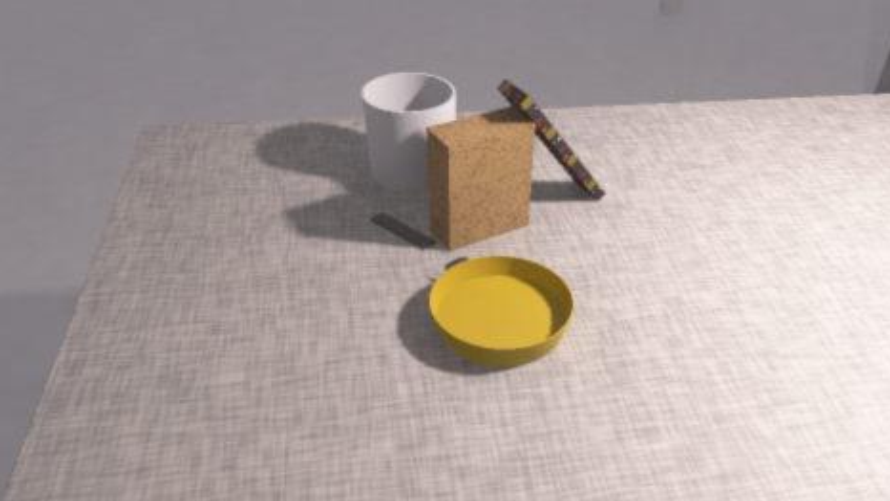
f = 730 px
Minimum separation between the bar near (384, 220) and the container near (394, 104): 5 centimeters
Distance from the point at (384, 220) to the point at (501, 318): 20 centimeters
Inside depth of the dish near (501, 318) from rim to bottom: 2 centimeters
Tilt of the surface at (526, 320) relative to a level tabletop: 0°
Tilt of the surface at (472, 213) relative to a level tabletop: 90°
